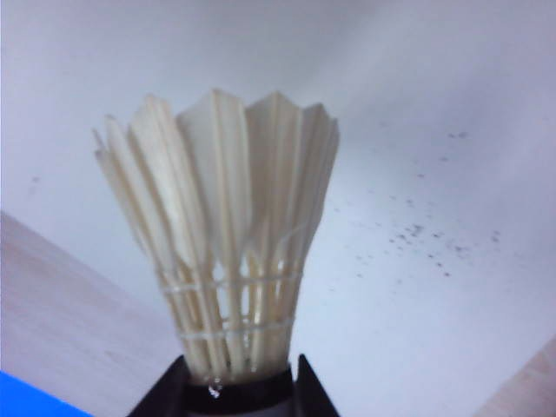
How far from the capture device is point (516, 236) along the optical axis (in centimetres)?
18.6

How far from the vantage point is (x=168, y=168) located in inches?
3.31

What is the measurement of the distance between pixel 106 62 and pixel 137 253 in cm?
8.6

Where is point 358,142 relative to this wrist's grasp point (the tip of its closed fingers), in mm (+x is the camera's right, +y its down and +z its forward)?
(42, -66, 78)

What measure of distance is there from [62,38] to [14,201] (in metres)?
0.077

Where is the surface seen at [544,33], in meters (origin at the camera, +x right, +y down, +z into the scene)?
(0.106, -0.071, 0.160)

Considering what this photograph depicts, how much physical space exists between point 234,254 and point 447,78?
0.423 feet

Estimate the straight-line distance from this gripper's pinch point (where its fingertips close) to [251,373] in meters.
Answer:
0.009

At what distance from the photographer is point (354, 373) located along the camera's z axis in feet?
0.689

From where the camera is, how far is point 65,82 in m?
0.167

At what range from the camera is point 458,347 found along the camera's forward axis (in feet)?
0.672

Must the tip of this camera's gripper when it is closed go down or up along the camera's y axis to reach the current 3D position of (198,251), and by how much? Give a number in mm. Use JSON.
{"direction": "up", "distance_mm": 28}

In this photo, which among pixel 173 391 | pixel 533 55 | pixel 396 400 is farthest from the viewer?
pixel 396 400

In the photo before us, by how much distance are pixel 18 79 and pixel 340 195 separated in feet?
0.481

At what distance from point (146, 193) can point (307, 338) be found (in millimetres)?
143

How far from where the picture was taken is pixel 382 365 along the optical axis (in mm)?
208

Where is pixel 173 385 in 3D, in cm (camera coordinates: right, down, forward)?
(-2.3, 3.7, 8.3)

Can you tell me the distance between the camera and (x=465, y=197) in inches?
7.12

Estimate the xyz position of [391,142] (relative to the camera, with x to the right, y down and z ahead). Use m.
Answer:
(0.048, -0.029, 0.174)

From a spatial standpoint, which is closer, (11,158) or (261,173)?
(261,173)

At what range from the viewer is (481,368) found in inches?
8.22

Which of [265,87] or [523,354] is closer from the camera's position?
[265,87]

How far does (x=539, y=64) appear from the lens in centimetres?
16.3

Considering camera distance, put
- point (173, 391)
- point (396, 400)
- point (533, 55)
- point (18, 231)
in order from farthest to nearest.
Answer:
point (396, 400) > point (18, 231) > point (533, 55) > point (173, 391)

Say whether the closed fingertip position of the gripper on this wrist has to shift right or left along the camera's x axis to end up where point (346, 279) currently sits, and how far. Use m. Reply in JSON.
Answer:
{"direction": "right", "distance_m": 0.040}

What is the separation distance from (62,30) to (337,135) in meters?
0.121

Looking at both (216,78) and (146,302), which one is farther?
(146,302)
